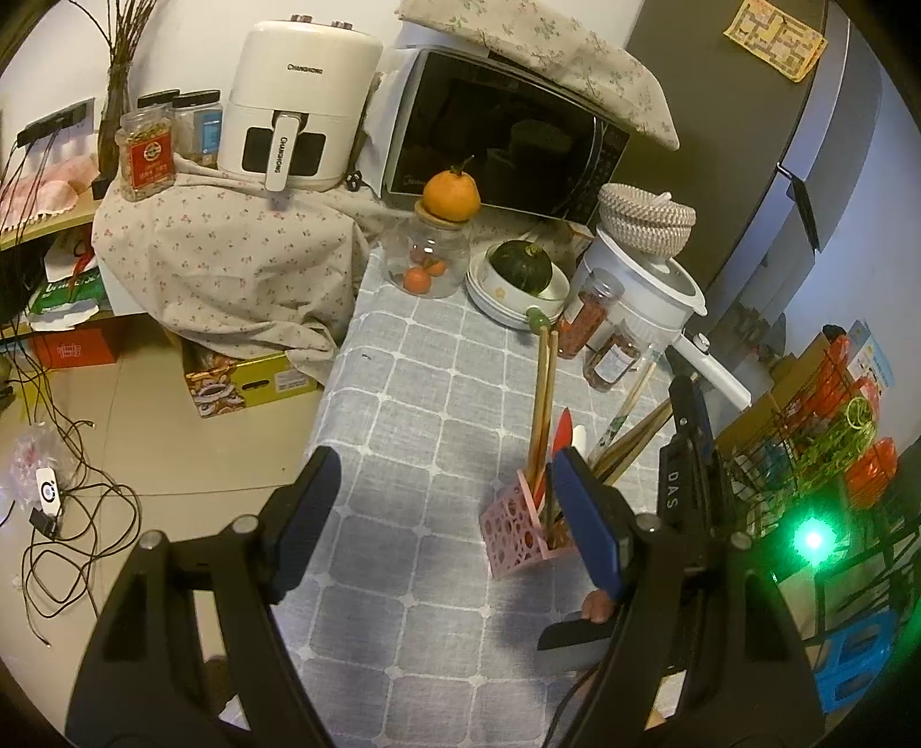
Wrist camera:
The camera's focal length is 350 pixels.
Set the gripper width for the green squash: how wide is it? In centimetres, please.
9.7
Check which of the pink patterned utensil holder and the microwave is farther from the camera.
microwave
